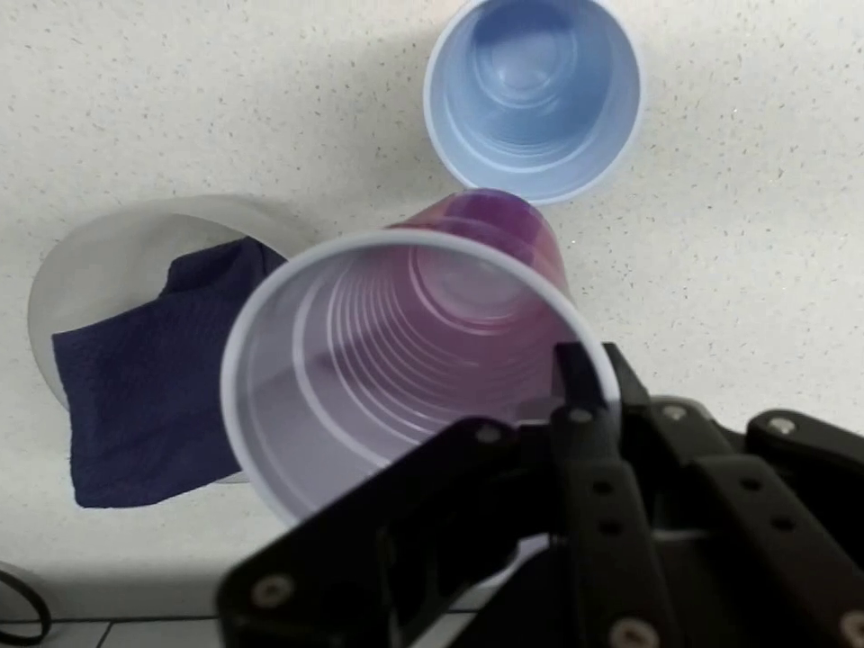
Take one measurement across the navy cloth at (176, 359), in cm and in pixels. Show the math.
Physical size ~ 13.6 cm
Endpoints: (166, 285), (194, 488)
Apparent size = sqrt((194 - 166)**2 + (488 - 285)**2) = 205 px
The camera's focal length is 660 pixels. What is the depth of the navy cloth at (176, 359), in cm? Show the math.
Depth = focal length * physical size / apparent size = 660 * 13.6 / 205 = 43.8 cm
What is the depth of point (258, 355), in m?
0.172
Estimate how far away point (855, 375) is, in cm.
48.2
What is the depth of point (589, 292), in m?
0.462
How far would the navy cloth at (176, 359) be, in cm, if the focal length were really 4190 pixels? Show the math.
Depth = focal length * physical size / apparent size = 4190 * 13.6 / 205 = 278.0 cm
